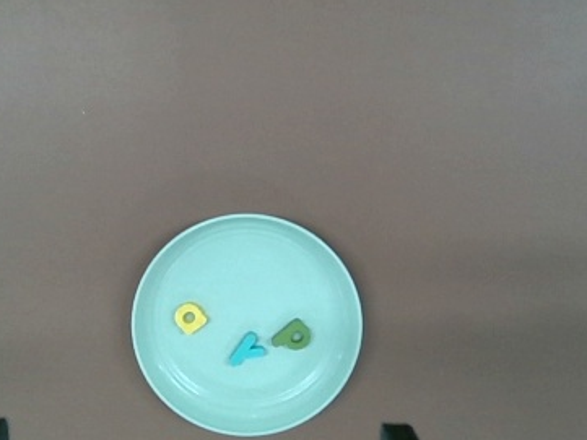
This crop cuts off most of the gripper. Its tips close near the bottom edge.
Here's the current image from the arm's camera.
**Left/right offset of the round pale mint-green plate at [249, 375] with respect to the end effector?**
Right: 22 millimetres.

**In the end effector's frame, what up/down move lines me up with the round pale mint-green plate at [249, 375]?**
Down: 136 millimetres.

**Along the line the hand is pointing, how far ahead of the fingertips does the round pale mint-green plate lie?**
387 millimetres.

